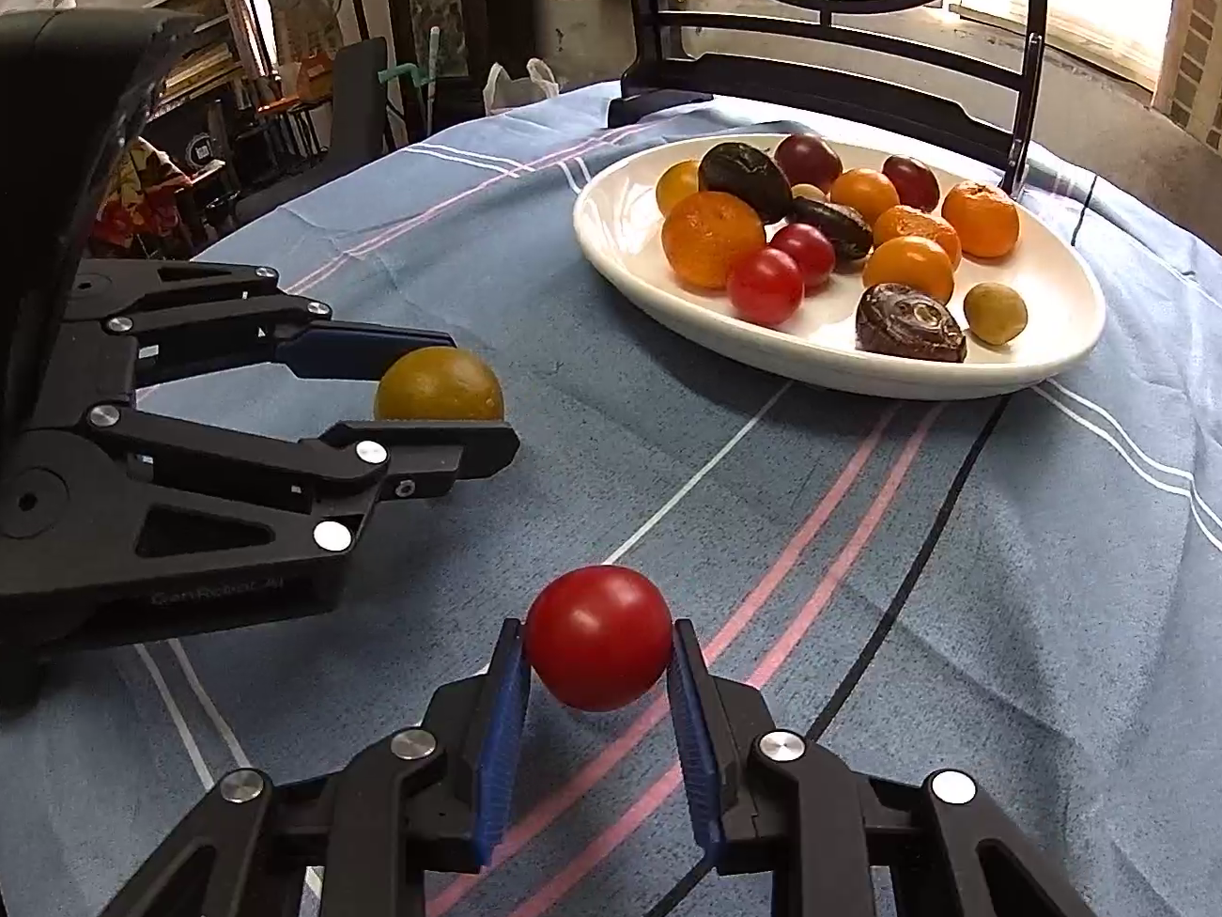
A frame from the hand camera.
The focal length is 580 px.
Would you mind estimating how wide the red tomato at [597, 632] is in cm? Looks like 3.0cm.
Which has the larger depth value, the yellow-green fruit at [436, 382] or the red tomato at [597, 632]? It's the yellow-green fruit.
